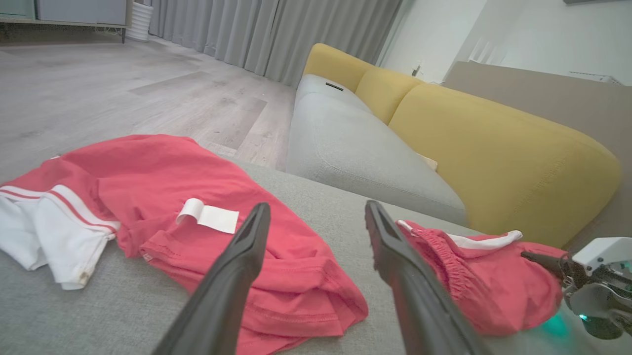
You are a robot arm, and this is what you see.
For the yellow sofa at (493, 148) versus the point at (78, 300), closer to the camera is the point at (78, 300).
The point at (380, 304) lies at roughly 247 millimetres from the camera.
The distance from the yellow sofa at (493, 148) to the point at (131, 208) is 1003 millimetres.
